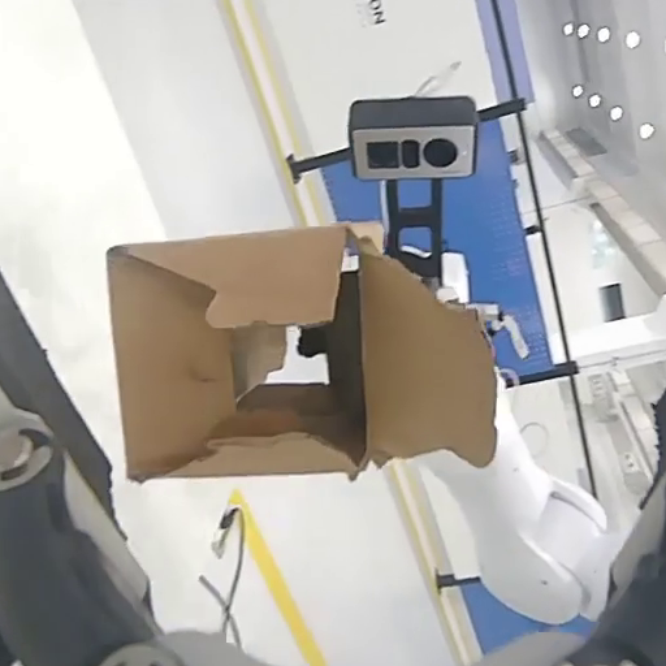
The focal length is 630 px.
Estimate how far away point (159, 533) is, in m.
0.509
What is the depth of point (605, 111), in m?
8.118
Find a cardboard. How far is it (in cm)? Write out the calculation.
Location: (220, 398)
Opposite edges: (294, 230), (313, 471)
Size in pixels = sqrt((313 - 294)^2 + (471 - 230)^2) = 242 px
Real size: about 7.7 cm
Depth = focal length * real size / size in pixels = 630 * 7.7 / 242 = 20.0 cm
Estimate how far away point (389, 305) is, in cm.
17.0
